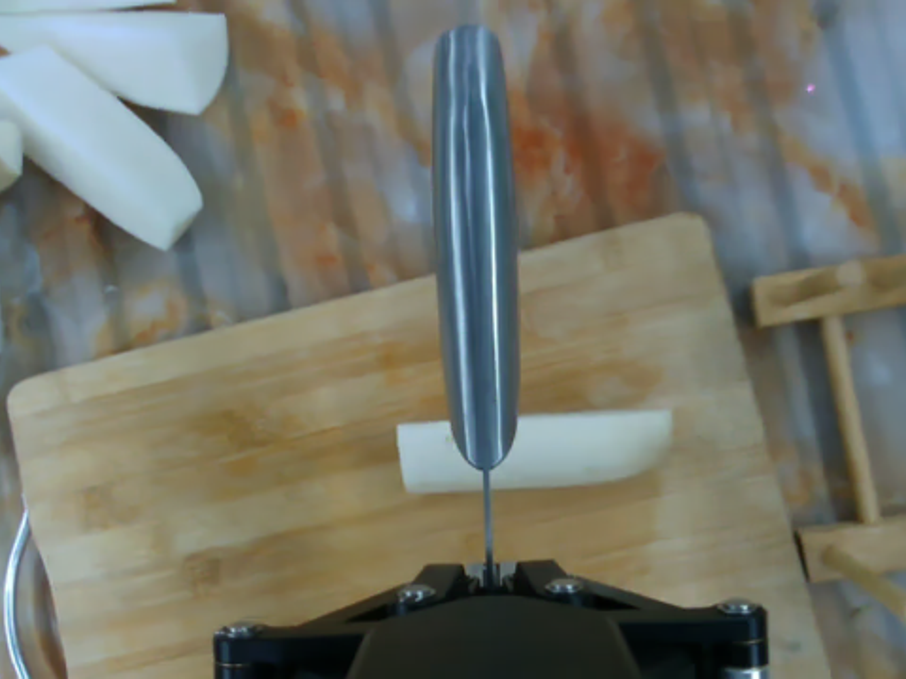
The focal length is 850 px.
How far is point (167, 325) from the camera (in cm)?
41.8
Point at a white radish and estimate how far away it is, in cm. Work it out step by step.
Location: (99, 149)
Endpoints: (57, 177), (119, 102)
Size in pixels = √((119 - 57)² + (177 - 102)²) = 97 px
True size ≈ 4.7 cm
Depth = focal length × true size / size in pixels = 850 × 4.7 / 97 = 41.2 cm
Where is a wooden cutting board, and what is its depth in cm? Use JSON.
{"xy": [223, 510], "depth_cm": 39.3}
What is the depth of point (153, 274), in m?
0.421
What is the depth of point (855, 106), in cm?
38.9
